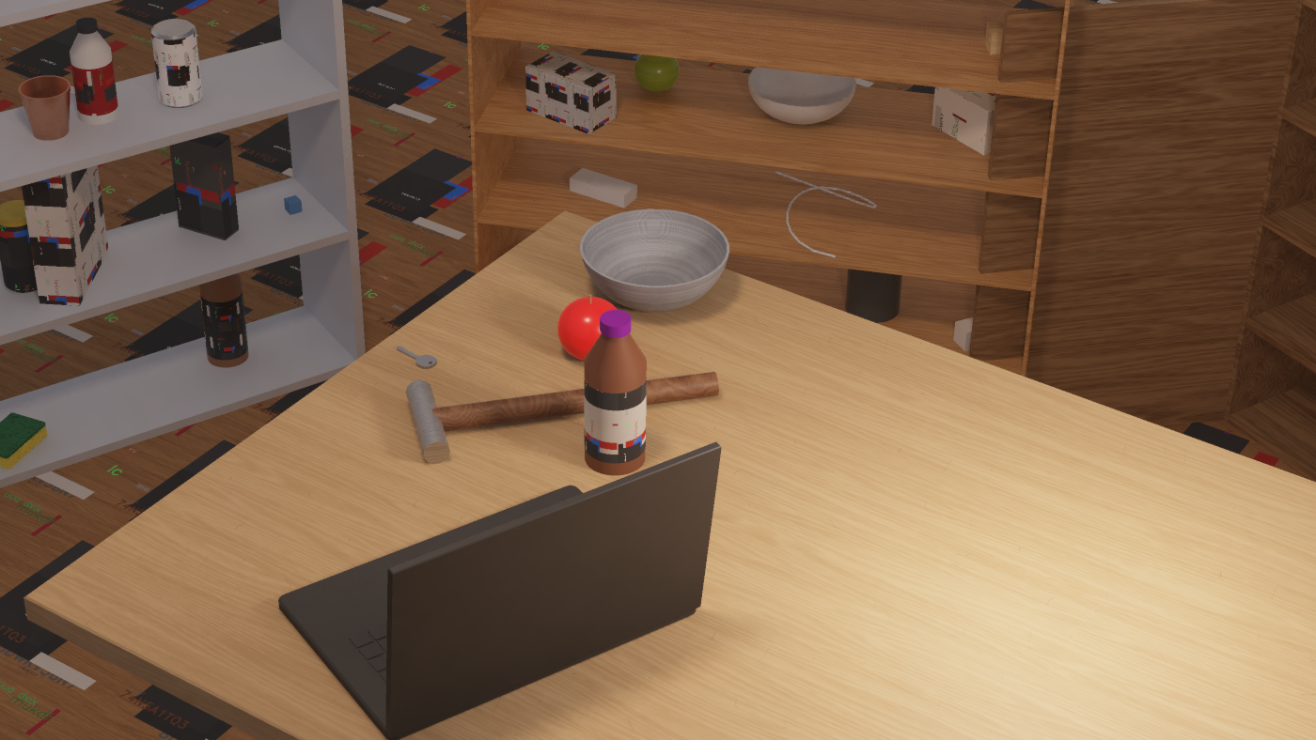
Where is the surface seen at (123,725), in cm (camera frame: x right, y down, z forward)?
(-73.4, 48.9, 334.7)

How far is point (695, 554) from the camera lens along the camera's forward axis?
2.171 m

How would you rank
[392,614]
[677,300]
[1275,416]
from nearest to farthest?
[392,614], [677,300], [1275,416]

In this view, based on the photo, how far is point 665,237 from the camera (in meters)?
2.714

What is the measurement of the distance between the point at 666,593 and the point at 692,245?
2.041ft

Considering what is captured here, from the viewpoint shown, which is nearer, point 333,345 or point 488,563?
point 488,563

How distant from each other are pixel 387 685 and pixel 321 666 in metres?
0.144

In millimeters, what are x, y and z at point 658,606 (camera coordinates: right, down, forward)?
(0, 212, 2186)

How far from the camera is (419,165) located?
4636 millimetres

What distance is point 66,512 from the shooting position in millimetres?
3738

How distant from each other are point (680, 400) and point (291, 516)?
1.387 feet

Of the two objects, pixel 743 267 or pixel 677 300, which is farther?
pixel 743 267

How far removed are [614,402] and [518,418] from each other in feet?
0.487

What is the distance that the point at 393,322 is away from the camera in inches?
164.83

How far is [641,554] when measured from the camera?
2124mm

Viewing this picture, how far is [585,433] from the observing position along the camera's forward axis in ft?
7.874

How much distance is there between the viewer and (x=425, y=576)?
197.3 cm
